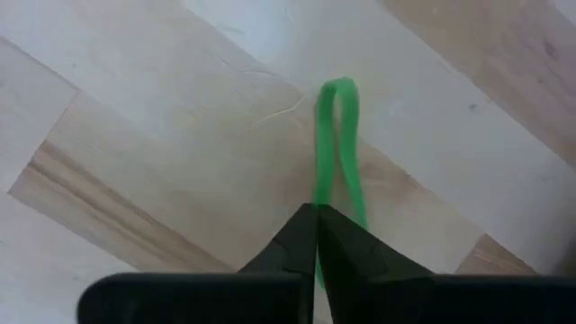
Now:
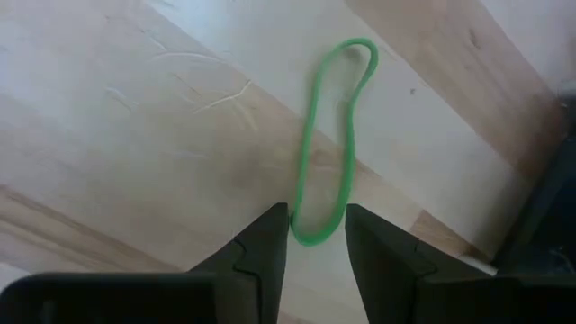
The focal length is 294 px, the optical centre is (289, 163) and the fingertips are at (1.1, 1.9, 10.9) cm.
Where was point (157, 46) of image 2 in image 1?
[224, 66]
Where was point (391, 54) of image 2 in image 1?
[450, 71]
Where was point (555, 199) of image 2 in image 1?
out of view
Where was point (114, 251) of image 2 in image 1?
[179, 245]
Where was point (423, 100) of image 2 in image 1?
[486, 116]
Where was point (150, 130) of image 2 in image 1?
[214, 138]
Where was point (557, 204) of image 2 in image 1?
out of view
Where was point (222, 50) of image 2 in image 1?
[279, 69]
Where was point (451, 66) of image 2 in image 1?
[520, 80]
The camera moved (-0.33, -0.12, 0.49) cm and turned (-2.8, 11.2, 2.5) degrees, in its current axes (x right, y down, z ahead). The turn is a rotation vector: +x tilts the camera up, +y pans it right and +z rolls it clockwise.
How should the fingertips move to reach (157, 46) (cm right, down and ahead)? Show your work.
Match in image 1: (224, 66)
Lens distortion: small
Without the rotation = (224, 66) rotated by (2.8, -11.2, -2.5) degrees = (153, 47)
Disparity in x = 153 − 157 = -4 px, too small to triangulate
Depth by eye ≈ 9.0 cm
Right of the camera = (x − centre x) × depth / focal length = (157 − 289) × 9.0 / 294 = -4.0 cm
Down from the camera = (y − centre y) × depth / focal length = (46 − 163) × 9.0 / 294 = -3.6 cm
From the fingertips = (right, down, depth) − fingertips = (-4.0, -3.6, 9.0) − (1.1, 1.9, 10.9) = (-5.1, -5.5, -1.9) cm
Between the fingers? no
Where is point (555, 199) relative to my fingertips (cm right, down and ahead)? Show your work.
Match in image 1: out of view, so can't triangulate
Depth by eye ≈ 13.6 cm
Right of the camera ≈ 12.5 cm
Down from the camera ≈ 1.7 cm
From the fingertips = (right, down, depth) − fingertips = (12.5, 1.7, 13.6) − (1.1, 1.9, 10.9) = (11.4, -0.2, 2.7) cm
Between the fingers? no
